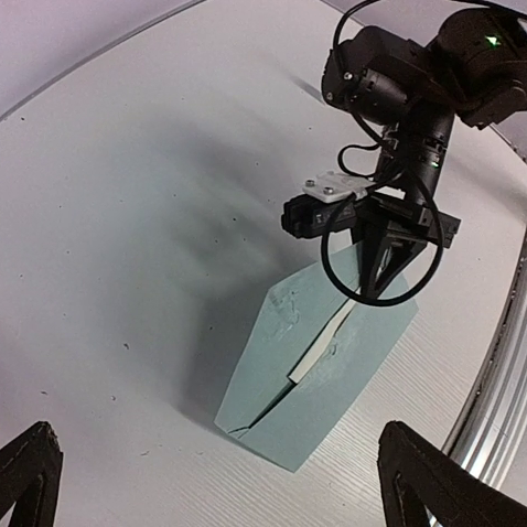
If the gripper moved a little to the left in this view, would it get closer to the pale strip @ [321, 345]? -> No
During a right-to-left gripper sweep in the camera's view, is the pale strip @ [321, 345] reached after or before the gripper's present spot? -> Before
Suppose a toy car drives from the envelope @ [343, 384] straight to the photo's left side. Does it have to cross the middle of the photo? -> Yes
